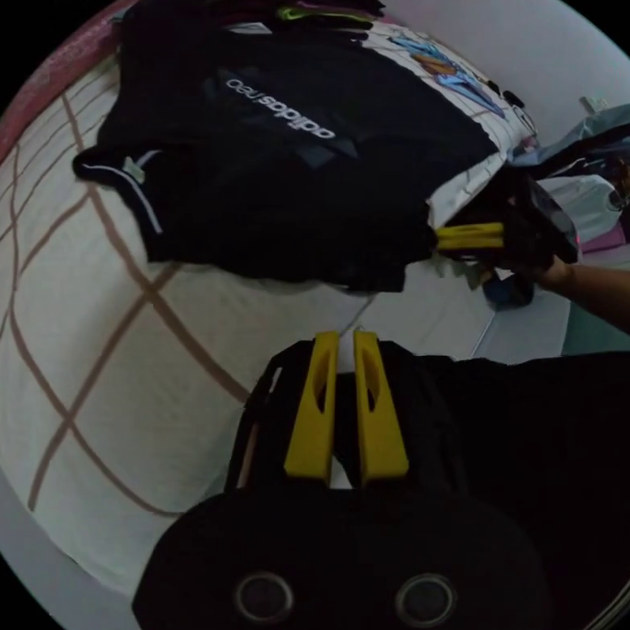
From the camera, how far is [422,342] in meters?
1.350

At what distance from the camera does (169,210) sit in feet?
0.785

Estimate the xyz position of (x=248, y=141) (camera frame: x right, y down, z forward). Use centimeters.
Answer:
(-9.9, -24.8, 26.9)

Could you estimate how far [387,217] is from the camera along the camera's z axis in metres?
0.290

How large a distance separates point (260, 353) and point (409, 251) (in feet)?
0.818

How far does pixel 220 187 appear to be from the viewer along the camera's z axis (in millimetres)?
250

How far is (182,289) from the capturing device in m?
0.248

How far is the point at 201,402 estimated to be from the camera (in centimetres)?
24.1

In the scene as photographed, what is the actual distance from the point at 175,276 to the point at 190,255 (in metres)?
0.030

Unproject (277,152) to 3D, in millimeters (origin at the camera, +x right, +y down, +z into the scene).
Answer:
(-56, -227, 274)

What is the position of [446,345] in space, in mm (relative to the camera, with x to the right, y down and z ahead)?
(900, 194, 1393)

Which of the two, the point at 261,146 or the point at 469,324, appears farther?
the point at 469,324

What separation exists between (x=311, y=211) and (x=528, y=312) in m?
1.751

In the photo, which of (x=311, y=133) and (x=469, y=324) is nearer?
(x=311, y=133)

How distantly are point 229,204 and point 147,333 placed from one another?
179 millimetres

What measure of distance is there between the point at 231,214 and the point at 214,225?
2.4 cm

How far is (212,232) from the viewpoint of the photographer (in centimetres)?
25.0

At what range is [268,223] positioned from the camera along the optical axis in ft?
0.854

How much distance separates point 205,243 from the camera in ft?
0.823

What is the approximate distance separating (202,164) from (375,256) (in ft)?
0.884

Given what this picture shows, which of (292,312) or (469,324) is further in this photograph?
(469,324)
